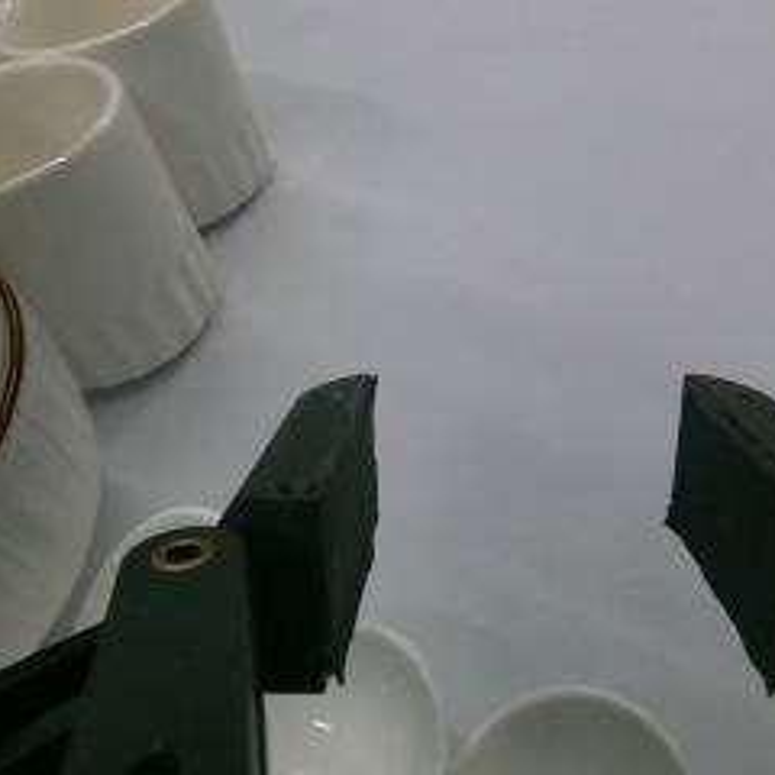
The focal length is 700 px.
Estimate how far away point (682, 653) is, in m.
0.142
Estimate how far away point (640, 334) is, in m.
0.191
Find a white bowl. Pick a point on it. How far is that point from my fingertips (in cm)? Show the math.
Where the fingertips would meet: at (524, 428), depth ≈ 11.2 cm
White bowl: at (569, 731), depth ≈ 11.8 cm
Forward = object depth - fingertip depth = 11.8 - 11.2 = 0.6 cm
Right of the fingertips ≈ 0.8 cm
Down from the fingertips ≈ 5.2 cm
Total distance = √(forward² + right² + down²) = √(0.6² + 0.8² + 5.2²) = 5.3 cm
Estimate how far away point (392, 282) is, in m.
0.215
